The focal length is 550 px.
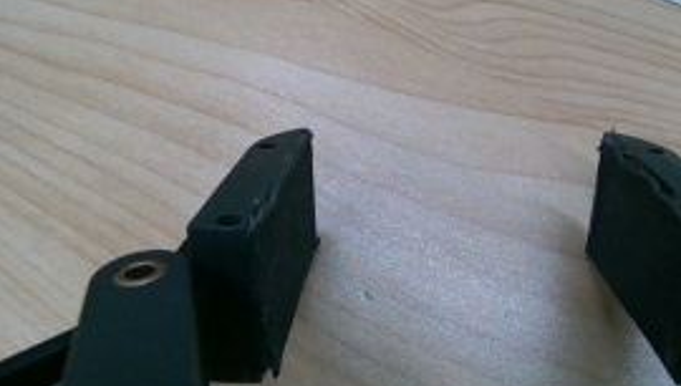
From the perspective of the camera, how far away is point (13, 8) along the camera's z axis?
6.13 inches

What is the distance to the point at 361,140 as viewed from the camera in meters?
0.122

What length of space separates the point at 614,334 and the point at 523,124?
4.9 cm

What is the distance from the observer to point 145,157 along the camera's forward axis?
0.125m

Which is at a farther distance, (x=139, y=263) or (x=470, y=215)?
(x=470, y=215)

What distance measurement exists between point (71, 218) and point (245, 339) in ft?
0.209

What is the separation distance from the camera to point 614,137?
0.083m

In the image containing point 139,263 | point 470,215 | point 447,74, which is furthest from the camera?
point 447,74

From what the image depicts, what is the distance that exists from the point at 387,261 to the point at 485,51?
0.203 ft

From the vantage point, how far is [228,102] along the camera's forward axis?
0.131 metres

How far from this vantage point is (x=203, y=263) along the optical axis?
0.229ft

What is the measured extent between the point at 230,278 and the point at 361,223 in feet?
0.149

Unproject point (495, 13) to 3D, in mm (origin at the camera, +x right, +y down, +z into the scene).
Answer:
(41, -48, 140)

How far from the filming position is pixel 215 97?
0.435ft

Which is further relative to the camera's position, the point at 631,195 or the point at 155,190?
the point at 155,190

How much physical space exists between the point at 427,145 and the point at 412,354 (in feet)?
0.149

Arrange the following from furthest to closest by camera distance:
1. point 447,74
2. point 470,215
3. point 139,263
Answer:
point 447,74, point 470,215, point 139,263

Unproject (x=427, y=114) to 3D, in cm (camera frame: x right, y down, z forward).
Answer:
(2.0, -1.8, 12.4)

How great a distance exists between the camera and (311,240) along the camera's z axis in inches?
4.17

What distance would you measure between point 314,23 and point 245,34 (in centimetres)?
1.8

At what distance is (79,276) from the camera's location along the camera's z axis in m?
0.111

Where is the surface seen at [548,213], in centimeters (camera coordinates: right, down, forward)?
(4.3, 0.4, 10.8)

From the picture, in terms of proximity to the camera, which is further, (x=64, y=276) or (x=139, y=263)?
(x=64, y=276)
